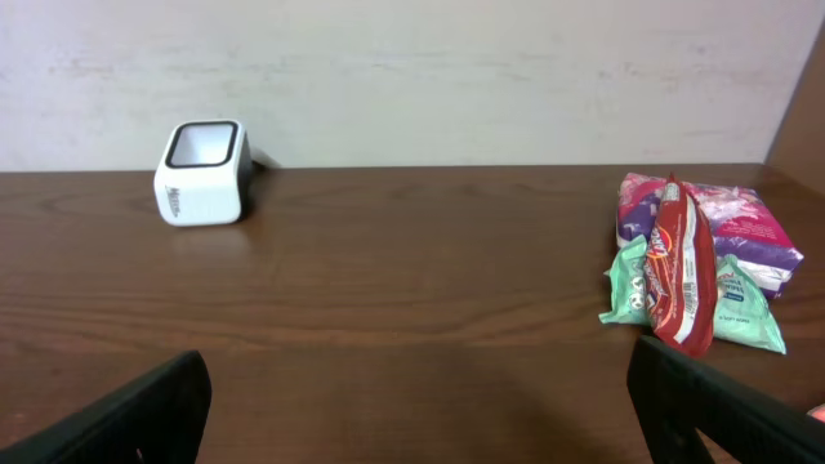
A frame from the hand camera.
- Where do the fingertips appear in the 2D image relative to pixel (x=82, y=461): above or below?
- Above.
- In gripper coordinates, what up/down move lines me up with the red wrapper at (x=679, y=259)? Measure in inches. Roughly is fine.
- Down by 3in.
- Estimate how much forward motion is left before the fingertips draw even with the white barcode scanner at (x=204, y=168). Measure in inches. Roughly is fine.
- 14in.
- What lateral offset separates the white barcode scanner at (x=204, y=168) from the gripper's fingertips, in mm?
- Left by 222mm.
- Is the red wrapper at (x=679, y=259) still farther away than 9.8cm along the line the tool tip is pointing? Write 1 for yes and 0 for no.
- 1
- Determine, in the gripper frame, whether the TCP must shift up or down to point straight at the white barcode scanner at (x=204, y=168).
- Down.
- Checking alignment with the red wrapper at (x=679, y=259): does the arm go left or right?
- Right.
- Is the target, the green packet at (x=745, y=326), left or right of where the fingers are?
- Right.
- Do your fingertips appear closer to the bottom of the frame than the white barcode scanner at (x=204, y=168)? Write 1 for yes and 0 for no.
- 1.
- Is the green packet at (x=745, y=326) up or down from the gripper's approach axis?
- Down.
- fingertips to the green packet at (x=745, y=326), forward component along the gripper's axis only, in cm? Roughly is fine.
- 18cm.
